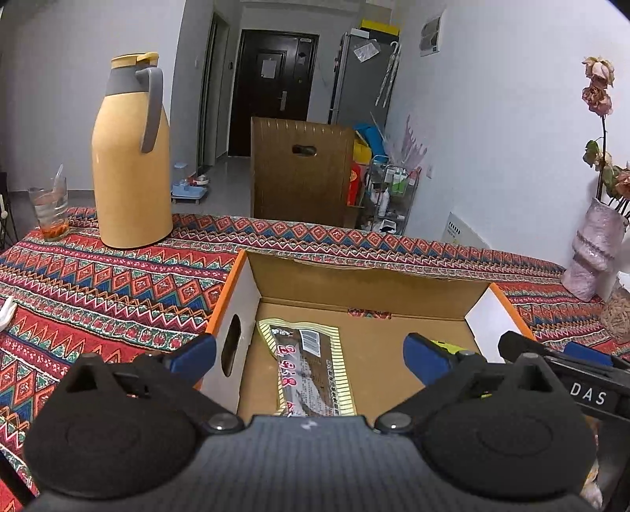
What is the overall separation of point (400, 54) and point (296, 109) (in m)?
2.218

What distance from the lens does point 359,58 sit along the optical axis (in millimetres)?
2303

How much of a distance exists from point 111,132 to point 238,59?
4481 mm

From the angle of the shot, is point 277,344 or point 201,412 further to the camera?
point 277,344

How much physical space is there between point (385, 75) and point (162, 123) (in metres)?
2.769

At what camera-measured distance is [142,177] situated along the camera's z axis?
0.374 metres

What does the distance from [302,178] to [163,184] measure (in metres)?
0.677

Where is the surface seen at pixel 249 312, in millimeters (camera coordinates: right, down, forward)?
(-66, 52, 307)

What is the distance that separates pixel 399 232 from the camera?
2.079 meters

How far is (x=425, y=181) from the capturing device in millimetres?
1778

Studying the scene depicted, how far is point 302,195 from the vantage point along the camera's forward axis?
3.497ft

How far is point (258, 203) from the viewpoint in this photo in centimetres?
103.0

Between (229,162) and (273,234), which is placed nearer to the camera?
(273,234)

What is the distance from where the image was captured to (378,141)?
2.359 meters

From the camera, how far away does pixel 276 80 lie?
3.850 metres

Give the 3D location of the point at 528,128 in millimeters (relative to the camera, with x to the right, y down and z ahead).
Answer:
(853, -528, 829)

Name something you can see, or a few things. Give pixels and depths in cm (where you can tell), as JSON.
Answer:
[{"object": "brown-striped packet", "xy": [310, 370], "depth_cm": 26.3}, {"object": "red patterned cloth", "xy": [117, 287], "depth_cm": 33.0}, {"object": "glass", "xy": [51, 210]}, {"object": "cardboard box", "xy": [413, 287], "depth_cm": 34.6}]

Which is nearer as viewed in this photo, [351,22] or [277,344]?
[277,344]
